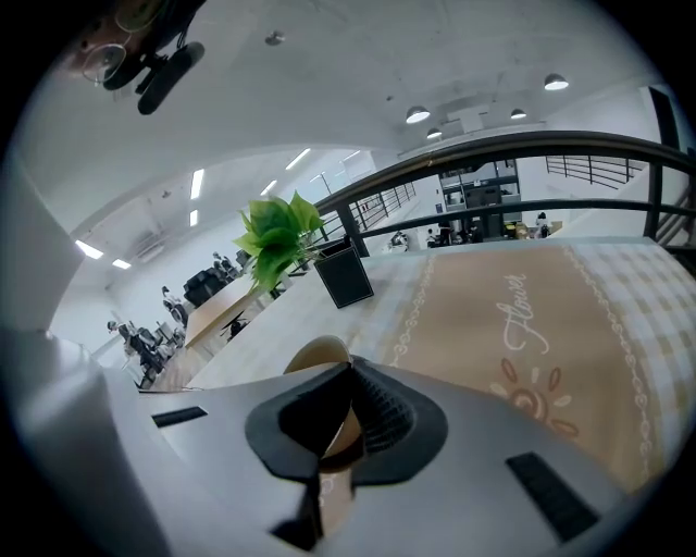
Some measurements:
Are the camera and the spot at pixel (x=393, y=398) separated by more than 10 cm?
No.

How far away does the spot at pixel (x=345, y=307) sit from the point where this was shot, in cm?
Roughly 36.3 cm.

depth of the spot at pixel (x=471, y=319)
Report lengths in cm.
Roughly 20.6 cm.

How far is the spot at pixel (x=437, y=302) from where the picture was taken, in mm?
Roughly 263 mm.

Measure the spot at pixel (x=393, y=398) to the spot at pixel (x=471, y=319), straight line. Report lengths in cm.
Roughly 21.1 cm.

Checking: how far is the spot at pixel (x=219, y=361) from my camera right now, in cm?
Roughly 36.1 cm.

